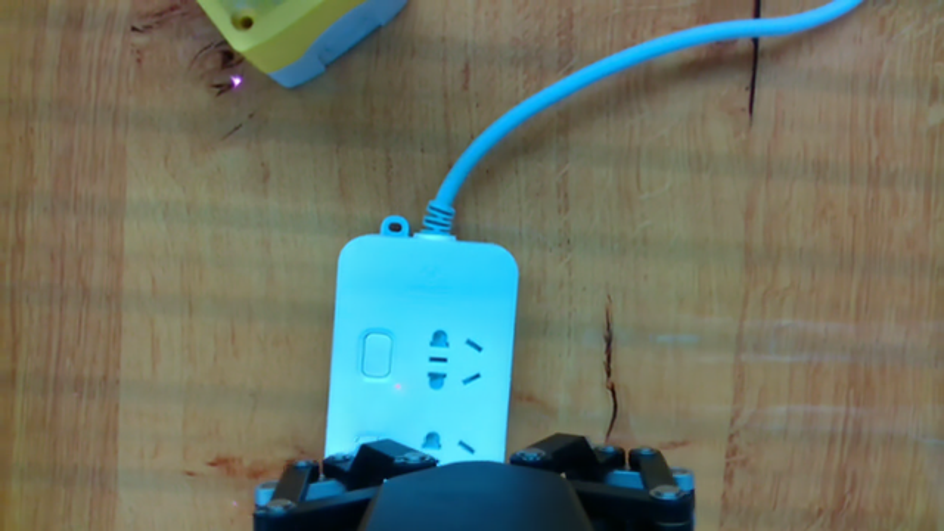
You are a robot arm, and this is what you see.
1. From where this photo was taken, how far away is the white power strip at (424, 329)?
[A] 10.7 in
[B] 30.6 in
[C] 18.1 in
A
